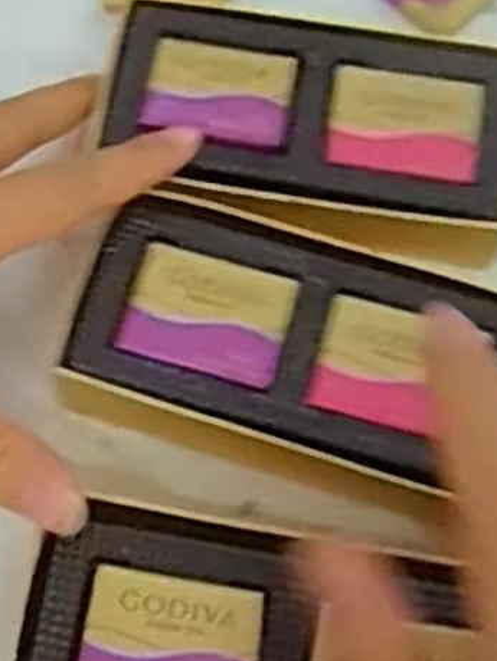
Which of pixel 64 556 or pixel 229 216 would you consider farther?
pixel 229 216

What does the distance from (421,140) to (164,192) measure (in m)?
0.072

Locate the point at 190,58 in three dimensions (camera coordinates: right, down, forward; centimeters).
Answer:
(-1.6, -7.6, 30.6)

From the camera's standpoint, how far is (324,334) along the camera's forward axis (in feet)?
0.921

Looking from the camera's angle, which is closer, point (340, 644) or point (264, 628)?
point (340, 644)

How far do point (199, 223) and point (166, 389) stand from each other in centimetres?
4.6

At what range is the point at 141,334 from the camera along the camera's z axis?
277 mm

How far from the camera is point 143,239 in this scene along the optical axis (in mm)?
288

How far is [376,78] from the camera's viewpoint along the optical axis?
30.9 centimetres

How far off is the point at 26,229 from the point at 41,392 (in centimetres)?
5.9

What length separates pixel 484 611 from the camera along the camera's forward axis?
0.188 metres

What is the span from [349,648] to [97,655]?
6.7 cm

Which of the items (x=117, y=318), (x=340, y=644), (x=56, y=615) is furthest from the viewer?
(x=117, y=318)

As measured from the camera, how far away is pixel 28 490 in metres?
0.249

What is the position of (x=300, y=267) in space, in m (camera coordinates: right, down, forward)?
(0.013, -0.017, 0.288)

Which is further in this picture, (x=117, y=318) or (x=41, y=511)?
(x=117, y=318)

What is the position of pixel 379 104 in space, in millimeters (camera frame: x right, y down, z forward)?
(36, -62, 306)

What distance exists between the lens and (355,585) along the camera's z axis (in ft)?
0.693

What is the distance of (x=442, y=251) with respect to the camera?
29.1cm

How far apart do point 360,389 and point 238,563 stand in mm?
52

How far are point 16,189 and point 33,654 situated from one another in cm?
10.7

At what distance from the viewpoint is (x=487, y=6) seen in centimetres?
35.6

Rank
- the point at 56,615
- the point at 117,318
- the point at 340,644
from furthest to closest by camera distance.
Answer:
the point at 117,318 → the point at 56,615 → the point at 340,644
